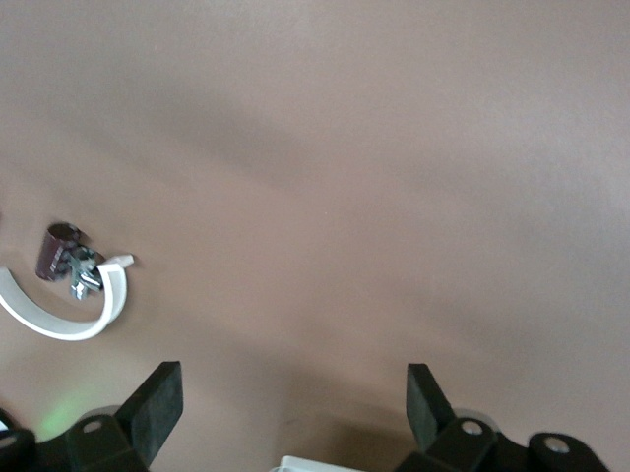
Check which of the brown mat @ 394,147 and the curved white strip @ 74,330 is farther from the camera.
The curved white strip
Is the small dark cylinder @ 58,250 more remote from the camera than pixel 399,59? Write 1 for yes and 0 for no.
1
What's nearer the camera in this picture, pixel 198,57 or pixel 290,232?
Pixel 198,57
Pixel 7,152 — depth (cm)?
38 cm
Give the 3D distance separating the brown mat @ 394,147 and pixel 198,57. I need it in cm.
18 cm
